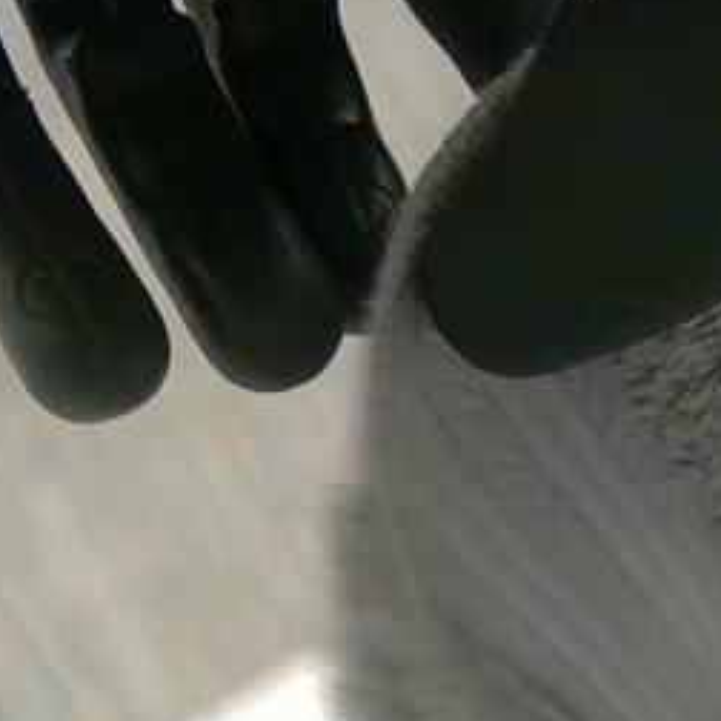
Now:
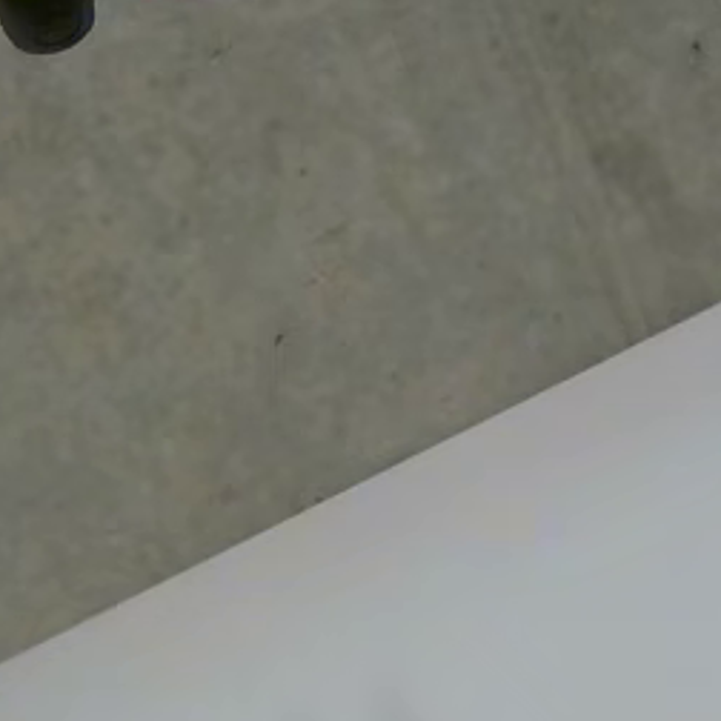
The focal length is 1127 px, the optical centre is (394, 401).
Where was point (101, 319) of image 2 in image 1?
[231, 425]
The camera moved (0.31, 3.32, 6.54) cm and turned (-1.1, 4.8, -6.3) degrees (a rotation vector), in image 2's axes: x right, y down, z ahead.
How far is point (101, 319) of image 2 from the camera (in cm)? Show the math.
In image 1: (231, 425)
Lens distortion: small
With the camera's turn undone = (231, 425) rotated by (1.1, -4.8, 6.3) degrees = (133, 380)
Parallax in y = 380 - 319 = 61 px
Pixels from centre = 380 - 401 = -21 px
Depth = (focal length × move down - pixels from centre × move ahead) / parallax = (1127 × 3.32 - (-21) × 6.54) / 61 = (3741.64 - (-137.34)) / 61 = 3878.98 / 61 = 63.6 cm
